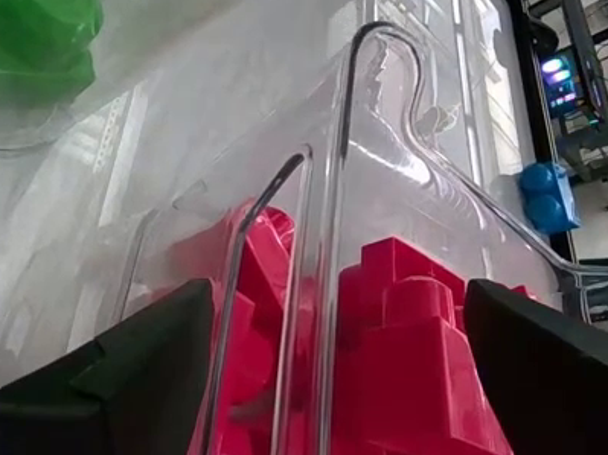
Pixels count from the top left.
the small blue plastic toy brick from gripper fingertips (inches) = 17.4
